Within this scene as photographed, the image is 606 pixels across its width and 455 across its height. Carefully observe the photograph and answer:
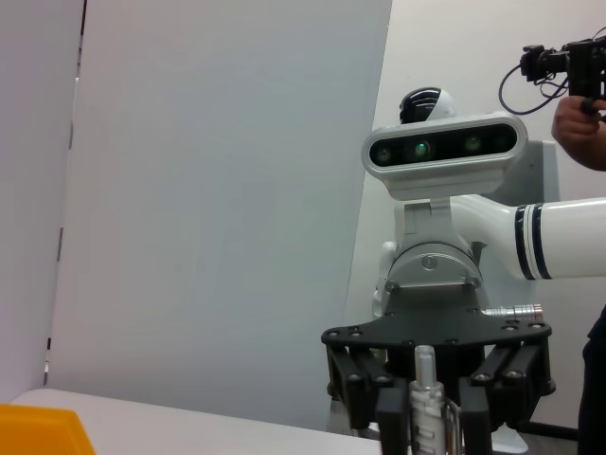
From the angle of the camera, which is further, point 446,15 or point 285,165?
point 446,15

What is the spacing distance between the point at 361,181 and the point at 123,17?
0.364 metres

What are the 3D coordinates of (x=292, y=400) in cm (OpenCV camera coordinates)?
(-0.7, 24.1, 81.6)

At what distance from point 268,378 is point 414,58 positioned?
1.974 m

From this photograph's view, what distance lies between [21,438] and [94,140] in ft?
1.371

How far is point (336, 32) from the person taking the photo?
2.464ft

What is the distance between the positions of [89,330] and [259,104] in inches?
14.59

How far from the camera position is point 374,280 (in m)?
2.419

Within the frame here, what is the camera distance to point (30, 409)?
0.406m

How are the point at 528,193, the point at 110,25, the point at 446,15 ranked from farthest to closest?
the point at 446,15, the point at 528,193, the point at 110,25

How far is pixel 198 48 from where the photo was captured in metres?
0.727

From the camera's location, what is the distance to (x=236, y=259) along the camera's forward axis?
2.540 ft

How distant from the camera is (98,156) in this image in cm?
73.1

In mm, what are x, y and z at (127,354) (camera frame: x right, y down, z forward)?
(-226, 166, 775)

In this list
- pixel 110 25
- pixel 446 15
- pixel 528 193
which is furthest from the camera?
pixel 446 15

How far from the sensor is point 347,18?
0.750 meters

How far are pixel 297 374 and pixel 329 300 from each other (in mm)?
114

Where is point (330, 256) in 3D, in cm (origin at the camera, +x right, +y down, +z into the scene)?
(4.7, 3.6, 79.4)

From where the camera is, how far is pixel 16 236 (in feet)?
2.102

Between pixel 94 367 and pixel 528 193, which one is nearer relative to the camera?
pixel 94 367

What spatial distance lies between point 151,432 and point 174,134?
36.0cm

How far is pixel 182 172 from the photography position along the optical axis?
0.747 m
